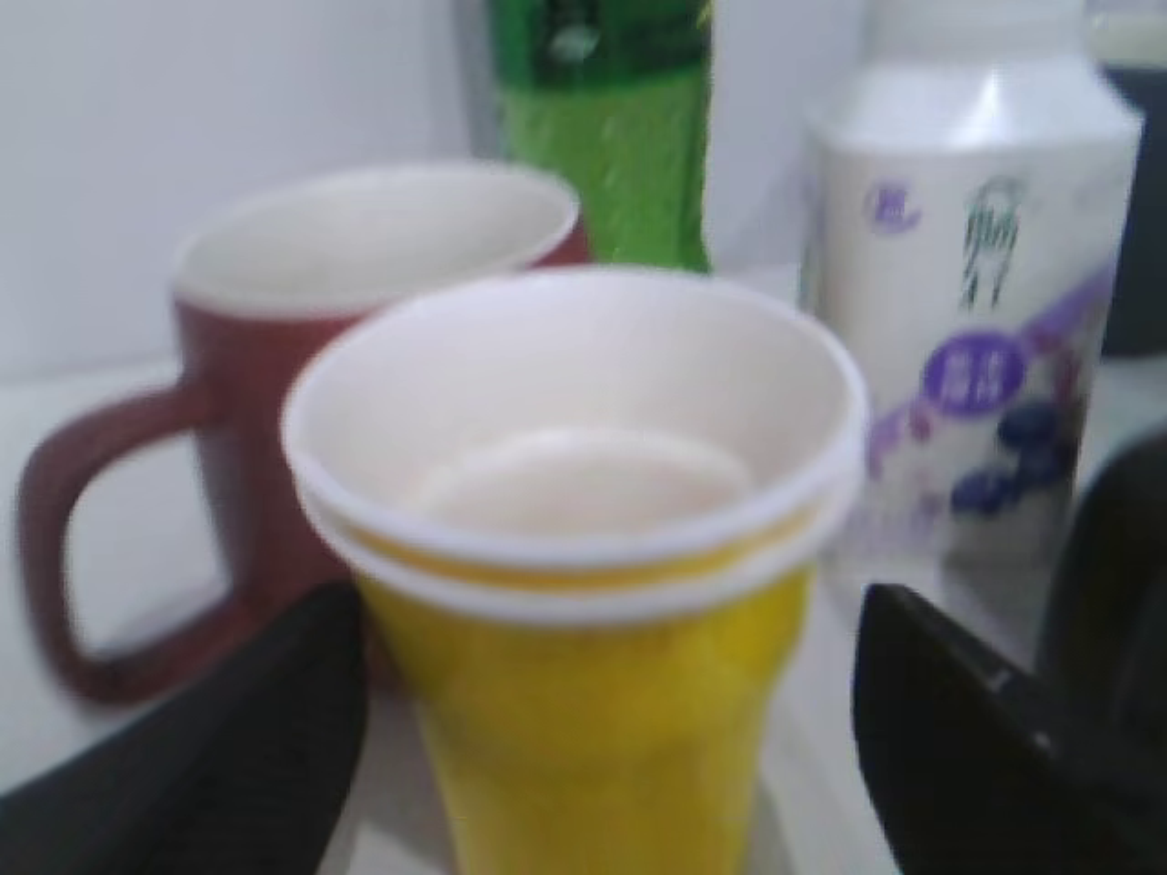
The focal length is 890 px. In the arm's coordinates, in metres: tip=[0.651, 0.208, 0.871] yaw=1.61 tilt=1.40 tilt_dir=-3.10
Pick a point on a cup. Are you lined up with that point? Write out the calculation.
Cup: pixel (314, 256)
Going straight down, the gripper lands at: (612, 867)
Gap right in the picture ≈ -0.060 m
Gap up in the picture ≈ 0.097 m
Picture right, in the arm's axes = (cos(yaw), sin(yaw)) = (cos(1.61), sin(1.61)) = (-0.039, 0.999)
Picture up, in the arm's axes = (-sin(yaw), cos(yaw)) = (-0.999, -0.039)
Move = gap right * picture right + gap up * picture up = -0.060 * (-0.039, 0.999) + 0.097 * (-0.999, -0.039) = (-0.095, -0.064) m
Target = tip + move = (0.651, 0.208) + (-0.095, -0.064) = (0.556, 0.144) m
Distance to move = sqrt((-0.095)^2 + (-0.064)^2) = 0.115 m
Lined up (within 0.02 m)? 0.115 >= 0.02, so no
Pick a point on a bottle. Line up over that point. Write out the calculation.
Bottle: pixel (978, 146)
Going straight down, the gripper lands at: (612, 867)
Gap right in the picture ≈ 0.069 m
Gap up in the picture ≈ 0.073 m
Picture right, in the arm's axes = (cos(yaw), sin(yaw)) = (cos(1.61), sin(1.61)) = (-0.039, 0.999)
Picture up, in the arm's axes = (-sin(yaw), cos(yaw)) = (-0.999, -0.039)
Move = gap right * picture right + gap up * picture up = 0.069 * (-0.039, 0.999) + 0.073 * (-0.999, -0.039) = (-0.076, 0.066) m
Target = tip + move = (0.651, 0.208) + (-0.076, 0.066) = (0.575, 0.274) m
Distance to move = sqrt((-0.076)^2 + 0.066^2) = 0.101 m
Lined up already (within 0.02 m)? 0.101 >= 0.02, so no
